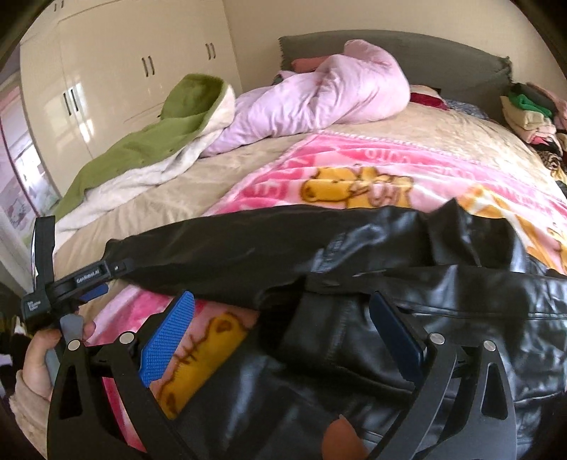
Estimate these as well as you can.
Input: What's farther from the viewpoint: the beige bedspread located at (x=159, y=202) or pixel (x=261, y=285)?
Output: the beige bedspread located at (x=159, y=202)
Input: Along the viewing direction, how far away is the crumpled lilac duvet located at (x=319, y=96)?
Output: 0.647 m
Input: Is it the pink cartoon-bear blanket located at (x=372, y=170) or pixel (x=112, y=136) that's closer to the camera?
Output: the pink cartoon-bear blanket located at (x=372, y=170)
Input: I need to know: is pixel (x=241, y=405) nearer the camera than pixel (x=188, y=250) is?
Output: yes
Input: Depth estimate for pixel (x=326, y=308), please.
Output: 0.174 m
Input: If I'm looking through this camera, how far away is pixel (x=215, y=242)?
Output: 0.291 m
